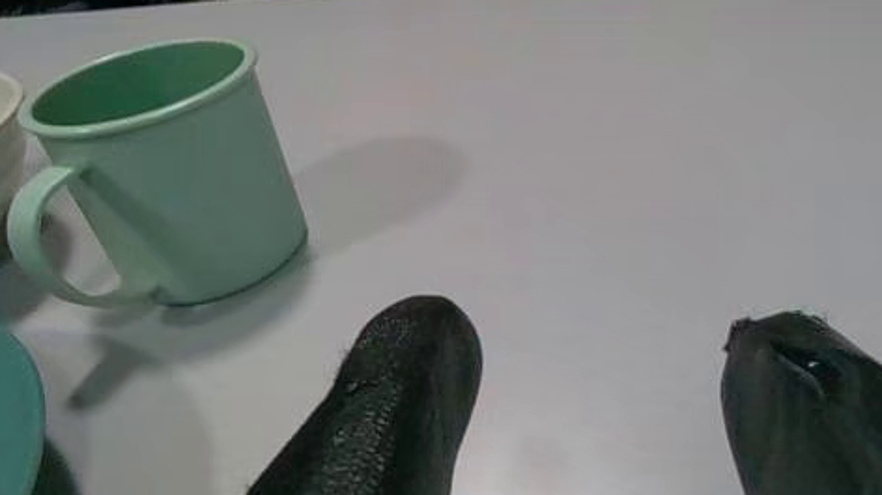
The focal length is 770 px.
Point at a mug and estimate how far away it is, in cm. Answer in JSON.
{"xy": [167, 172], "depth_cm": 27.6}
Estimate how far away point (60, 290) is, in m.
0.275
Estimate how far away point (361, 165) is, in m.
0.402
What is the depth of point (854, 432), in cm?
6.9
